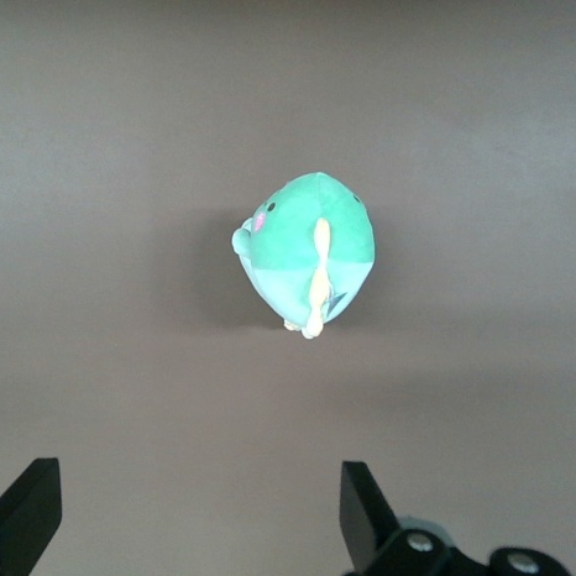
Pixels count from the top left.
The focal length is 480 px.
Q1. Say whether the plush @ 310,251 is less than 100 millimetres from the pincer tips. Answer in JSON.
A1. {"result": false}

